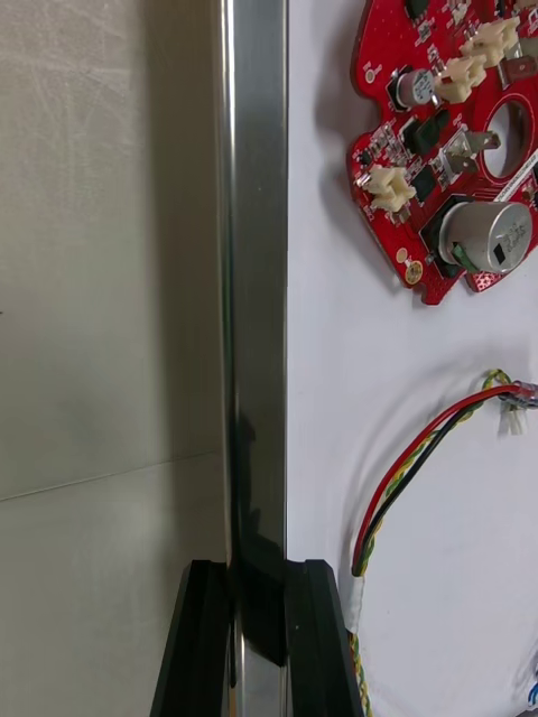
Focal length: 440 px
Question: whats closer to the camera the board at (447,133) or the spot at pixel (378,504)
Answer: The board at (447,133) is the nearer one.

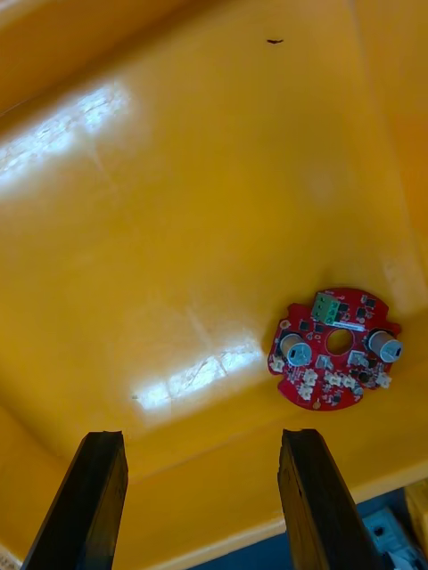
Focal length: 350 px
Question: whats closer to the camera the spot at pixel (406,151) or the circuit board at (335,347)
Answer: The spot at pixel (406,151) is the nearer one.

